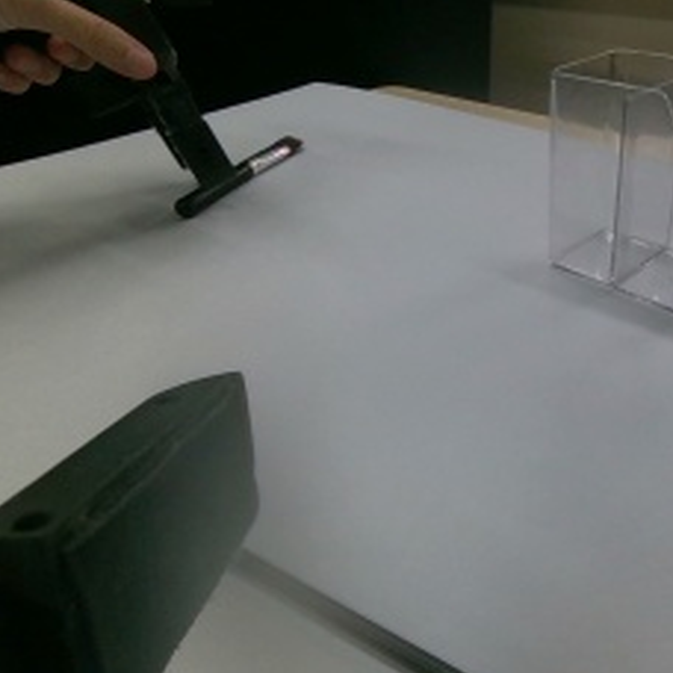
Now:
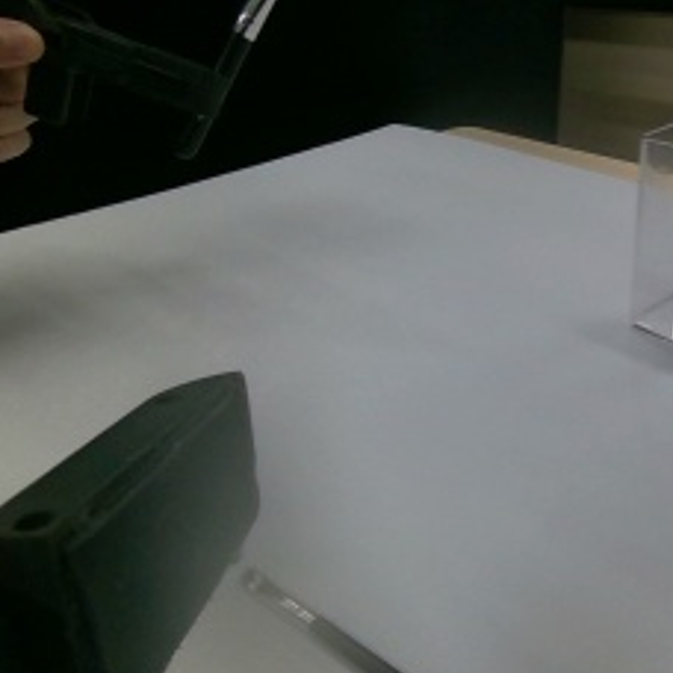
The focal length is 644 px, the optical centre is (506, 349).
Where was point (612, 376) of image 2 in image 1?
[531, 314]
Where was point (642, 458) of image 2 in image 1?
[558, 387]
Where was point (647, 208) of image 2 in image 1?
[560, 145]
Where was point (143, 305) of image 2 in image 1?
[44, 264]
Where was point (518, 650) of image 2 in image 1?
[434, 567]
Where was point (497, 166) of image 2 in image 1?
[420, 122]
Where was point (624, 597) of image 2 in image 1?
[538, 512]
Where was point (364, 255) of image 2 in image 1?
[282, 209]
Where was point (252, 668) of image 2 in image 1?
hidden
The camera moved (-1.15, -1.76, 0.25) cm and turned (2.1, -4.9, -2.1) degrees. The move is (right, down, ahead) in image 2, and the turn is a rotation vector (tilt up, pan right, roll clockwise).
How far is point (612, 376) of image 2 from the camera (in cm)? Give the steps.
Match in image 1: (531, 314)
Lens distortion: small
With the camera's turn undone = (531, 314) rotated by (-2.1, 4.9, 2.1) degrees = (587, 339)
Parallax in y = 339 - 376 = -37 px
Pixels from centre = 339 - 349 = -10 px
Depth = (focal length * move down - pixels from centre * move ahead) / parallax = (644 * (-1.76) - (-10) * 0.25) / (-37) = (-1133.44 - (-2.5)) / (-37) = -1130.94 / (-37) = 30.6 cm
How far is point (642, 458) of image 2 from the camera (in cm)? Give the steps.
Match in image 1: (558, 387)
Lens distortion: small
With the camera's turn undone = (558, 387) rotated by (-2.1, 4.9, 2.1) degrees = (612, 414)
Parallax in y = 414 - 458 = -44 px
Pixels from centre = 414 - 349 = 65 px
Depth = (focal length * move down - pixels from centre * move ahead) / parallax = (644 * (-1.76) - 65 * 0.25) / (-44) = (-1133.44 - 16.25) / (-44) = -1149.69 / (-44) = 26.1 cm
